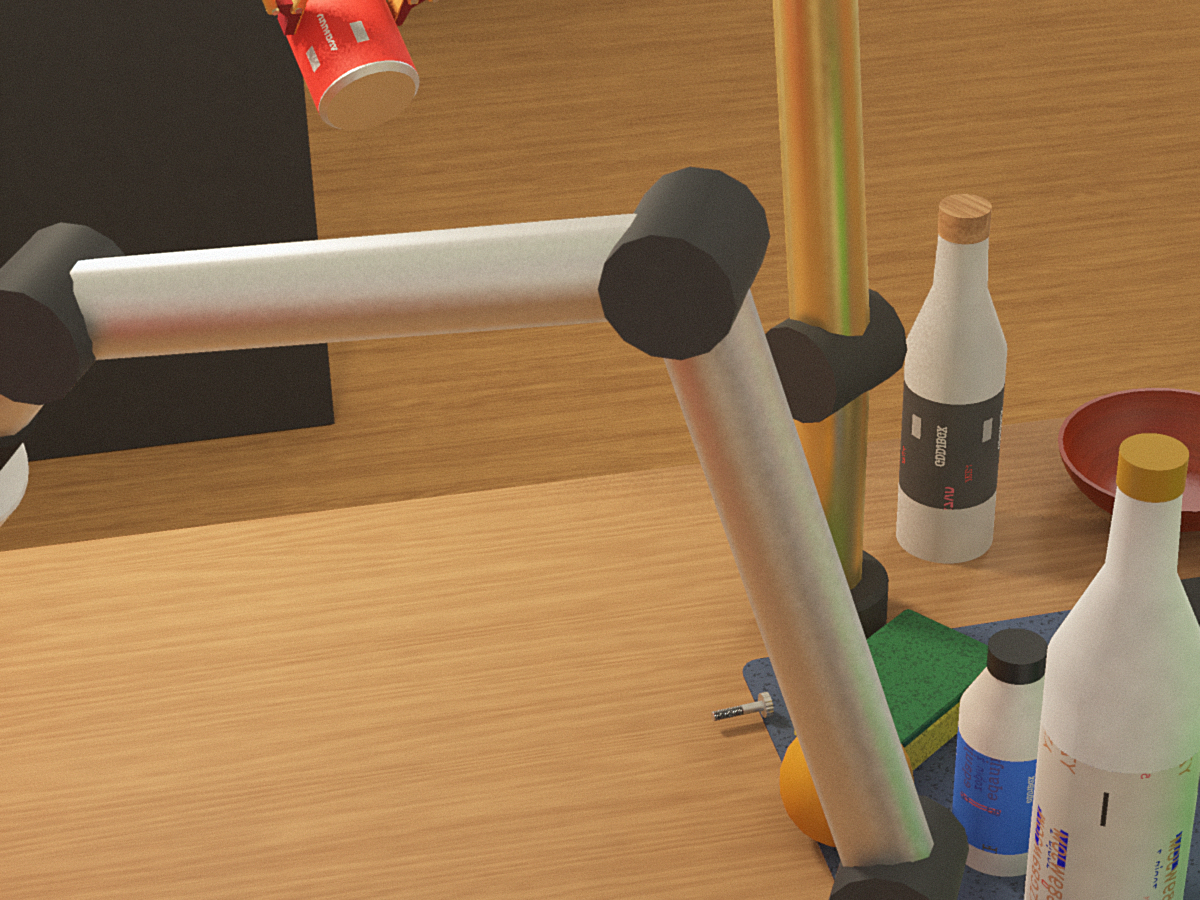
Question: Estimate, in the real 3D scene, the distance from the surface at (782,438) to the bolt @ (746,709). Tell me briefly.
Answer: Approximately 42 cm.

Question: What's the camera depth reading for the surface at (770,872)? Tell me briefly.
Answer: I'd estimate 134 cm.

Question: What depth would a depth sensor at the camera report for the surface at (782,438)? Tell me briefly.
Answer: Looks like 104 cm.

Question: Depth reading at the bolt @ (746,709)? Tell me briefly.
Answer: It's 144 cm away.

